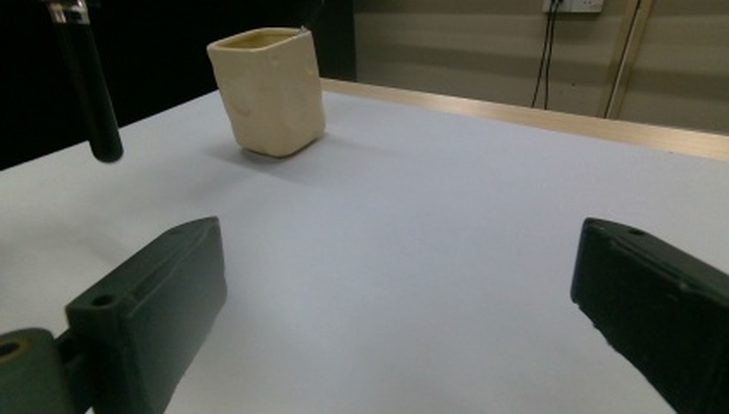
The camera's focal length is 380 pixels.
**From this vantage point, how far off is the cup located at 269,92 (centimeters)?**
That's 33.8cm.

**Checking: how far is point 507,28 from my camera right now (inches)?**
It's 51.5in away.

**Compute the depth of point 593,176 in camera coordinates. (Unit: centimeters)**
Roughly 30.4cm.

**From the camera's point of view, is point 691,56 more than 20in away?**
yep

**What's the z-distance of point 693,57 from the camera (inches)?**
Looks like 43.4in.

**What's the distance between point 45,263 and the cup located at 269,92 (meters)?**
~0.222m

